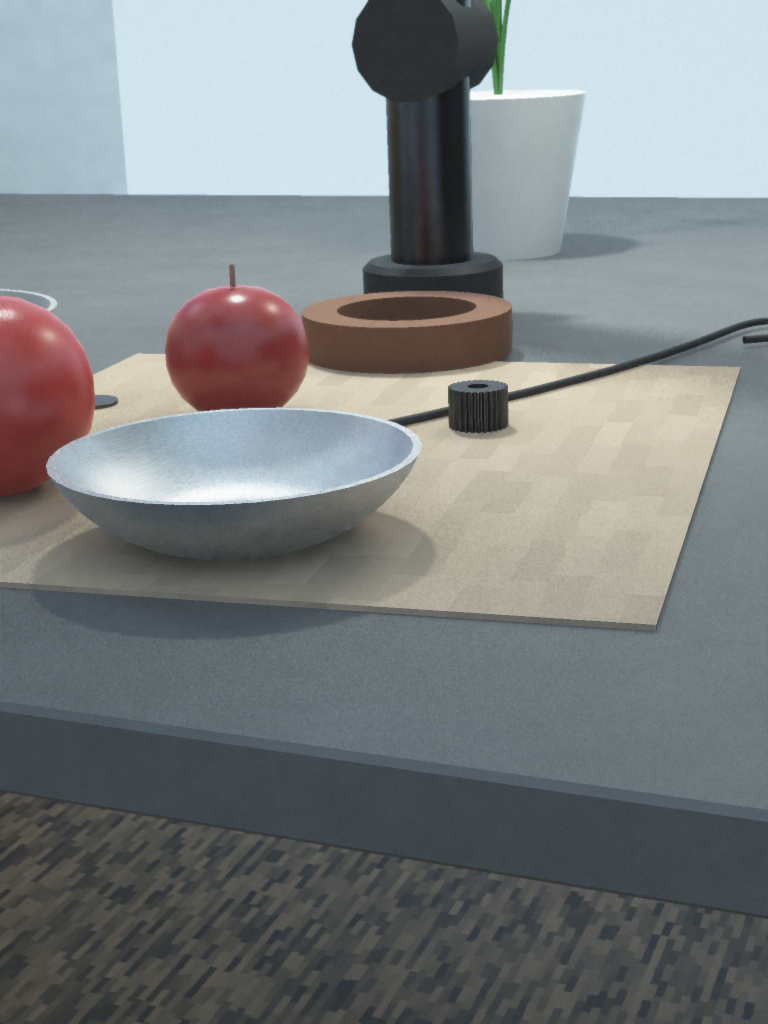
Give me the depth of the gear seen at (478, 406). Answer in a sentence.

The z-distance from the camera to the gear seen at (478, 406) is 696 millimetres.

In this picture, how far from the camera is pixel (570, 667)? Answer in a sentence.

The estimated depth of pixel (570, 667) from the camera is 450 millimetres.

Which lies at the greater depth: pixel (492, 742) or the bowl seen at (235, 472)? Answer in a sentence.

Seen from the camera, of pixel (492, 742) and the bowl seen at (235, 472) the further one is the bowl seen at (235, 472).

How far away from the viewer does pixel (2, 864) sit? Answer in a sentence.

From where the picture was taken, pixel (2, 864) is about 1778 millimetres away.

Compute the norm of the vector from the gear seen at (478, 406) to the bowl seen at (235, 472). Reply in plain English.

Straight-line distance, the gear seen at (478, 406) to the bowl seen at (235, 472): 132 millimetres.

is pixel (39, 982) closer than 700 millimetres to the camera

No.

Work out whether pixel (266, 401) or pixel (288, 695) is the more distant one. Answer in a sentence.

Of the pair pixel (266, 401) and pixel (288, 695), the one farther out is pixel (266, 401).

